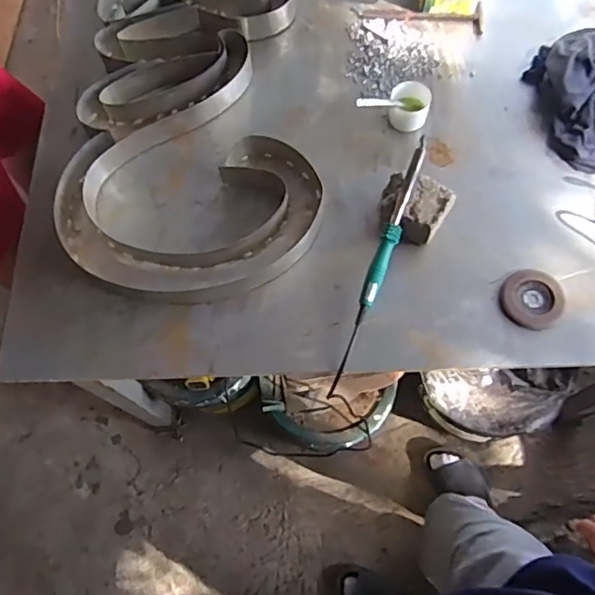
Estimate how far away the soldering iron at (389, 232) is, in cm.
83.1
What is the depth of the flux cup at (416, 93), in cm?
94.5
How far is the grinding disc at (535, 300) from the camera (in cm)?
83.4
